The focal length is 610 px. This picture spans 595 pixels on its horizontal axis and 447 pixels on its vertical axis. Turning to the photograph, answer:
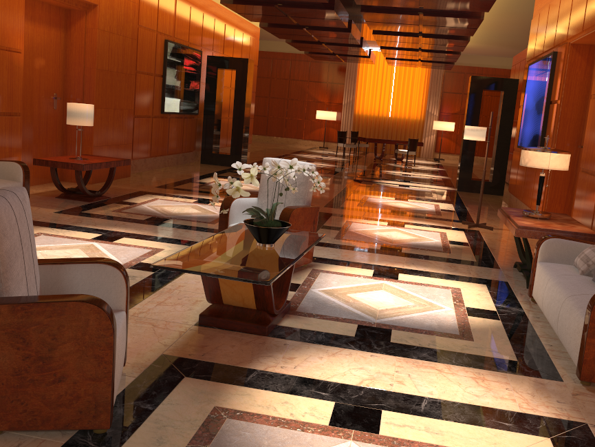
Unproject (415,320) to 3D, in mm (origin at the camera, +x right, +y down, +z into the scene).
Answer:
(860, 707, 4468)

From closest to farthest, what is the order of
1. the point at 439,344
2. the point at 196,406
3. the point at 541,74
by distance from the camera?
the point at 196,406
the point at 439,344
the point at 541,74

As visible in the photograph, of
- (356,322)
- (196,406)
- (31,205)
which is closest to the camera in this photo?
(196,406)

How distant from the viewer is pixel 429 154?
2438 centimetres

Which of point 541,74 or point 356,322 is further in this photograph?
point 541,74

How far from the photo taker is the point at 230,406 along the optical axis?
2.98 metres

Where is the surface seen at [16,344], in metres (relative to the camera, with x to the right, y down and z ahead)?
(-1.12, 0.48, 2.47)

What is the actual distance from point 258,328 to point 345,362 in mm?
632

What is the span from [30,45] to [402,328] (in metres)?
6.96

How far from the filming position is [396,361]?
146 inches

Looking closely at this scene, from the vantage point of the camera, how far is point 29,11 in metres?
8.41

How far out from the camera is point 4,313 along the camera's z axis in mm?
2441

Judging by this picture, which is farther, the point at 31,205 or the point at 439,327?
the point at 31,205

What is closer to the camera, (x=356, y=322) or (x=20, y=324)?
(x=20, y=324)

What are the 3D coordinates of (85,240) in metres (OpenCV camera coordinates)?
(-2.08, 0.16, 6.02)

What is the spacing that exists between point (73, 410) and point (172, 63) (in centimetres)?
1066

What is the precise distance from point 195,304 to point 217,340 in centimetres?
68

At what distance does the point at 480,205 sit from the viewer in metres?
8.70

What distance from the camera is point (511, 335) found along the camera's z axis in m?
4.33

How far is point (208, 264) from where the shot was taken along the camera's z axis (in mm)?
3622

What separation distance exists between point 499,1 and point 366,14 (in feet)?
13.1

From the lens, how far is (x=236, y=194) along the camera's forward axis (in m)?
4.17

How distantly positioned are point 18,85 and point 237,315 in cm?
547
